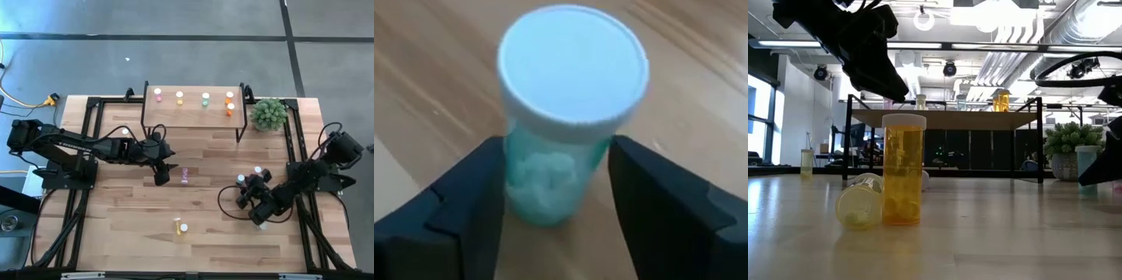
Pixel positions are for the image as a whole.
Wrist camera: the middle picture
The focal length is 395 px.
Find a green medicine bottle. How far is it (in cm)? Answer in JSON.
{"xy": [568, 126], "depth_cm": 6.9}
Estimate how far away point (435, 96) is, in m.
0.136
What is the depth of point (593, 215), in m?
0.115
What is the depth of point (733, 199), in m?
0.070
